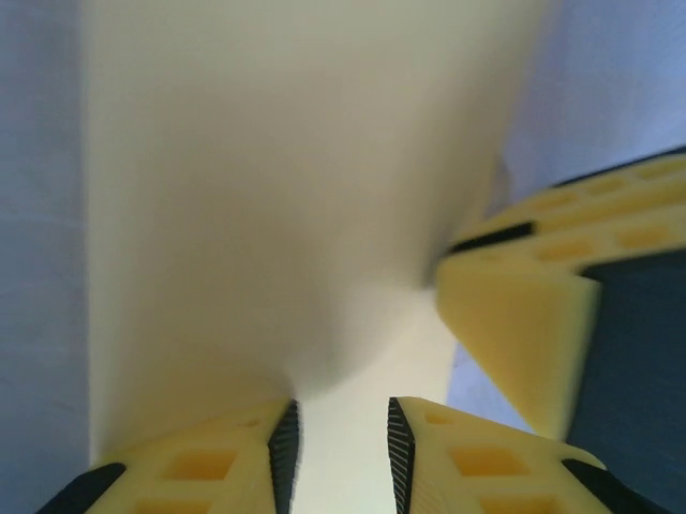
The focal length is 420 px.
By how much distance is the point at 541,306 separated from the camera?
2.84 inches

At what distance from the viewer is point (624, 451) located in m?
0.073

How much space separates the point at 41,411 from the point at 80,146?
0.128 ft

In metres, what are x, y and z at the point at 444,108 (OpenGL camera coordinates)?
(0.023, 0.032, -0.091)

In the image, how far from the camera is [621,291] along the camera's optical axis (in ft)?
0.208

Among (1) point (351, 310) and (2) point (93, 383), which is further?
(1) point (351, 310)

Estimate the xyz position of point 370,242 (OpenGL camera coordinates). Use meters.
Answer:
(0.007, 0.003, -0.090)

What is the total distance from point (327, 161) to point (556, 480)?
0.200 feet

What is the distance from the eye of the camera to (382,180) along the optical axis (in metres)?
0.087

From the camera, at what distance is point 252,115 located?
0.215 ft

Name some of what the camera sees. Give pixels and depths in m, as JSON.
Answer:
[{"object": "pale paper", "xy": [268, 193], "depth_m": 0.072}]

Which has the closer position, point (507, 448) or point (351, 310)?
point (507, 448)

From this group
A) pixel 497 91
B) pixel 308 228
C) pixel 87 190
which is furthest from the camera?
pixel 497 91

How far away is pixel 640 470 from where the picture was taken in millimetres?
73

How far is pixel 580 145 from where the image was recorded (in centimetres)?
13.4

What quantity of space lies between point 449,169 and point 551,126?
4.4cm

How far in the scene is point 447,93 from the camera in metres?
0.090

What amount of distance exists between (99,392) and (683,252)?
91 millimetres
